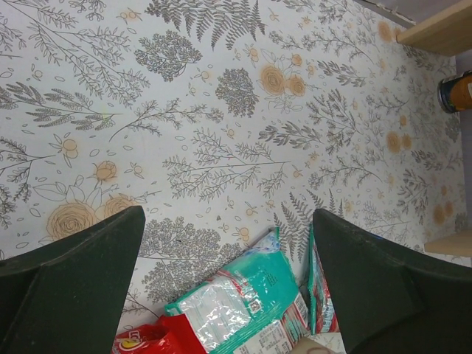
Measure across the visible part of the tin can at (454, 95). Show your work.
Physical size: about 7.0 cm
Edge pixels: (454, 76), (454, 112)
Size in the image = 112 - 76 = 36 px
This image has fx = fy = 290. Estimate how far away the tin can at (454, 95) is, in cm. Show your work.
Depth = focal length * physical size / size in the image = 290 * 7.0 / 36 = 56.4 cm
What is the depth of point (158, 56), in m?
0.308
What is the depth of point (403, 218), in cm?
49.0
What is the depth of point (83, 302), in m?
0.091
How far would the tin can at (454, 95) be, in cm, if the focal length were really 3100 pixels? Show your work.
Depth = focal length * physical size / size in the image = 3100 * 7.0 / 36 = 602.8 cm
